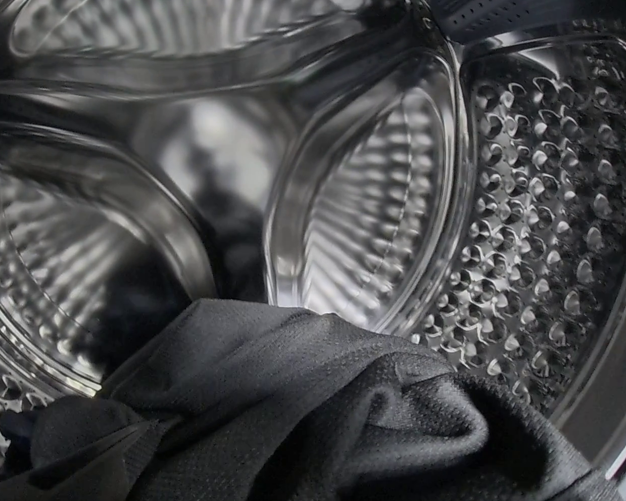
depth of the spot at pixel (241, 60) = 149 mm.
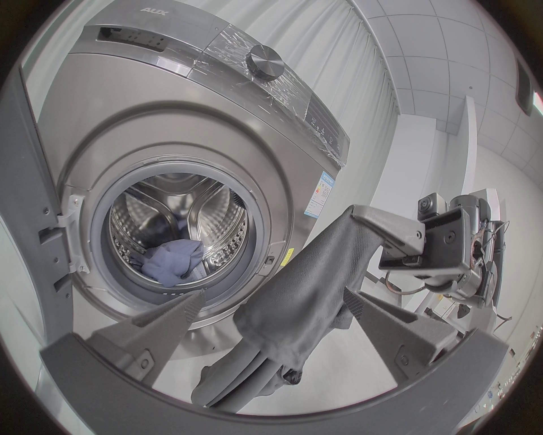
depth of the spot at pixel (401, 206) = 1806 mm.
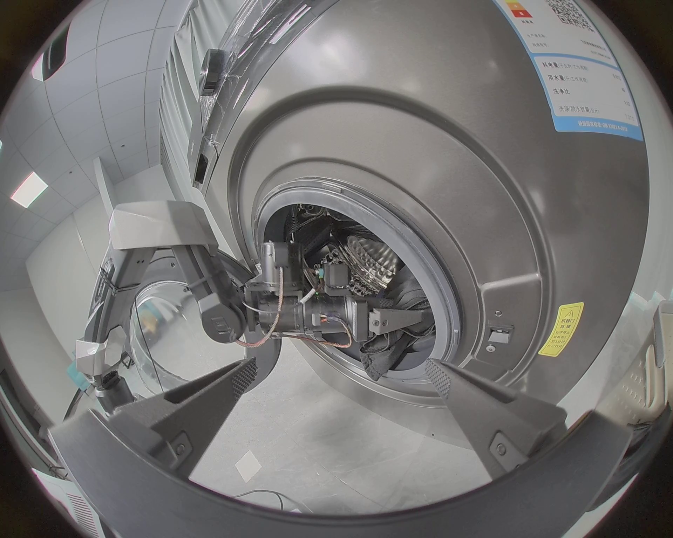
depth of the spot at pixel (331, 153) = 125 mm.
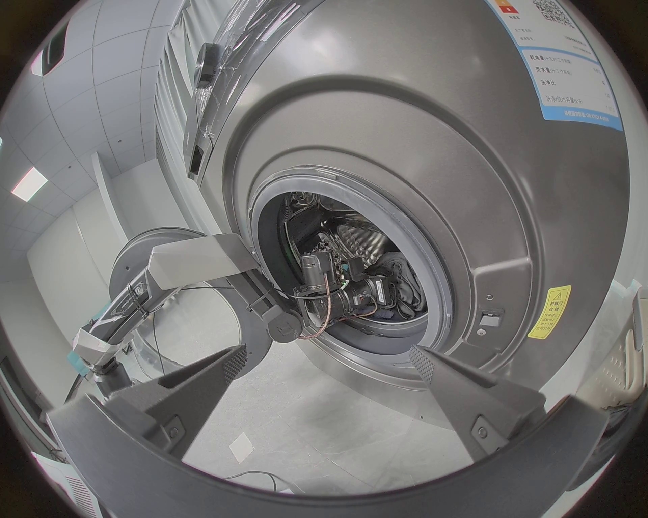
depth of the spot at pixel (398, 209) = 115 mm.
